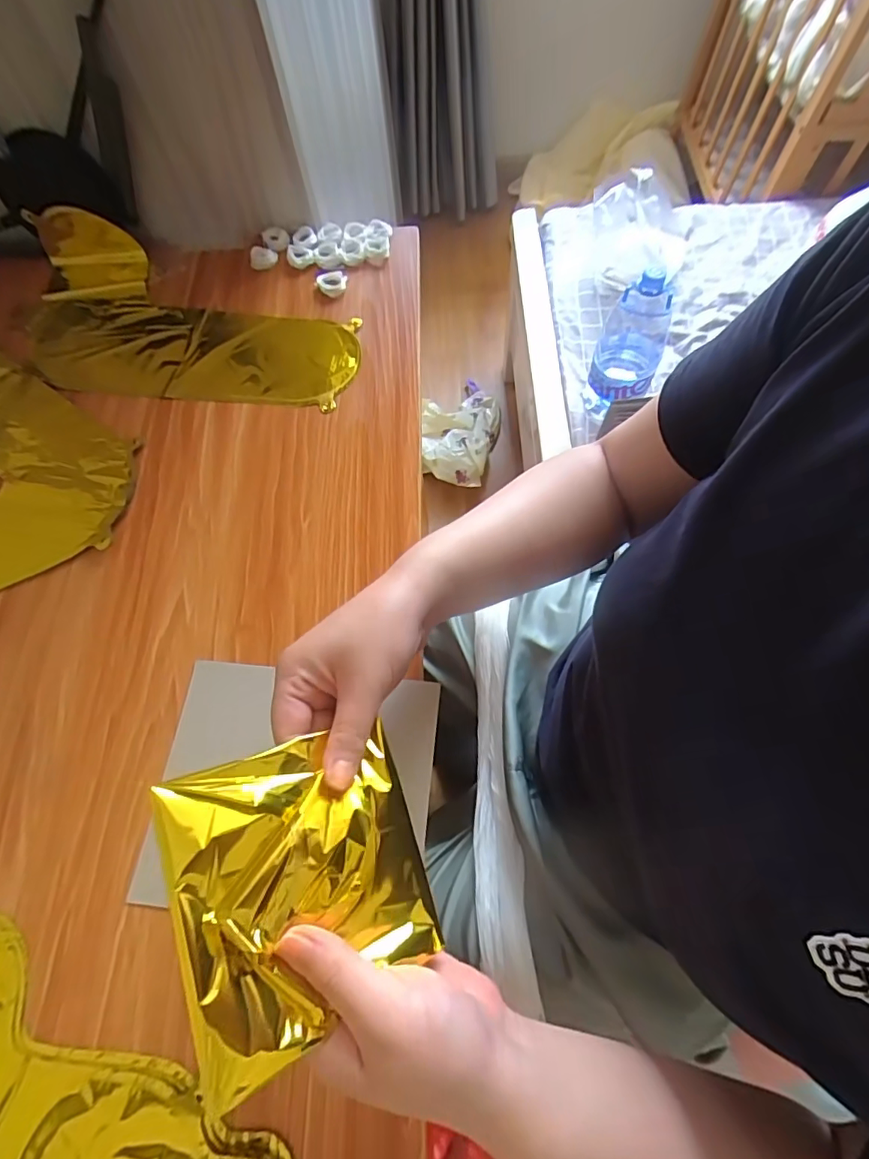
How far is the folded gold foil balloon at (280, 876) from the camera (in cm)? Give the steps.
Edge pixels: (185, 774), (263, 1087)
Physical size ≈ 15.6 cm
Size in the image = √((263 - 185)² + (1087 - 774)²) = 323 px
Focal length ≈ 520 px
Distance = focal length × physical size / size in the image = 520 × 15.6 / 323 = 25.1 cm
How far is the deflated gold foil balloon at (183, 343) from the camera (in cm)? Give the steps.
Edge pixels: (42, 296), (359, 328)
Physical size ≈ 33.3 cm
Size in the image = √((359 - 42)² + (328 - 296)²) = 319 px
Distance = focal length × physical size / size in the image = 520 × 33.3 / 319 = 54.3 cm
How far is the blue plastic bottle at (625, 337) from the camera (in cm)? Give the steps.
Edge pixels: (659, 271), (609, 404)
Physical size ≈ 22.3 cm
Size in the image = √((659 - 609)² + (404 - 271)²) = 142 px
Distance = focal length × physical size / size in the image = 520 × 22.3 / 142 = 81.7 cm
